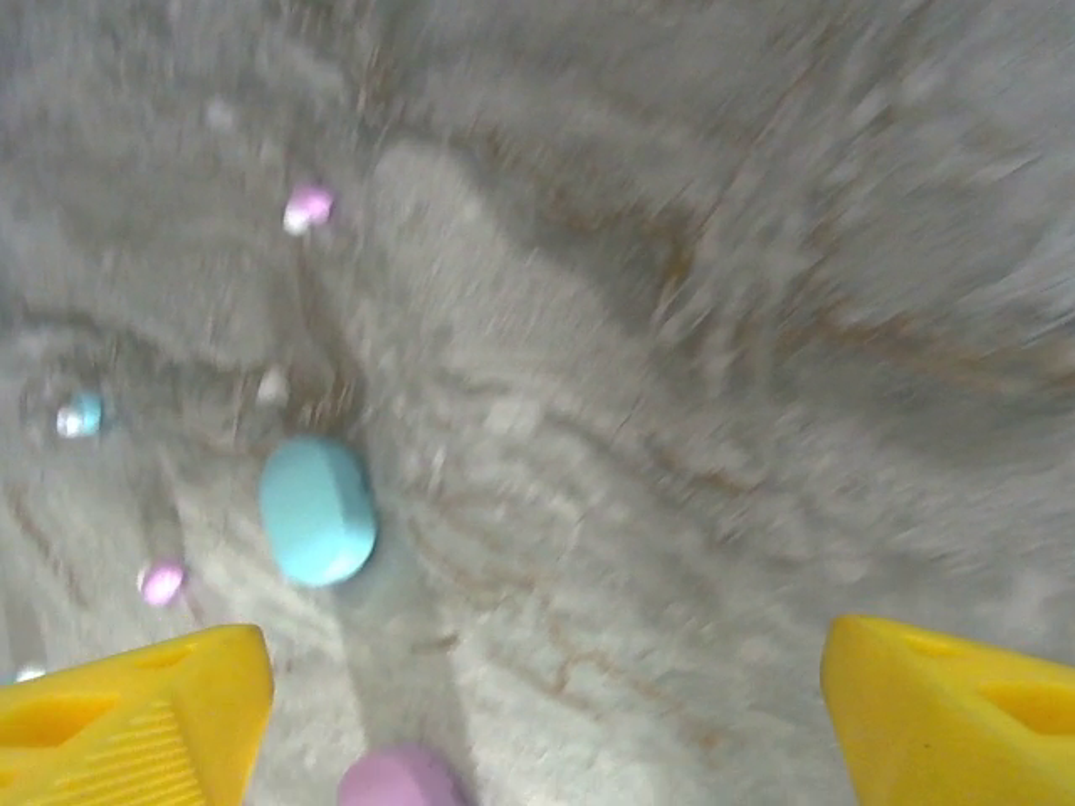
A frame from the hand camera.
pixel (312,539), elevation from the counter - 2.6 centimeters
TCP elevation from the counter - 13.2 centimeters
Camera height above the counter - 22.1 centimeters
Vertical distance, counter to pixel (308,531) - 2.6 centimeters
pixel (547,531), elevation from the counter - 0.0 centimeters
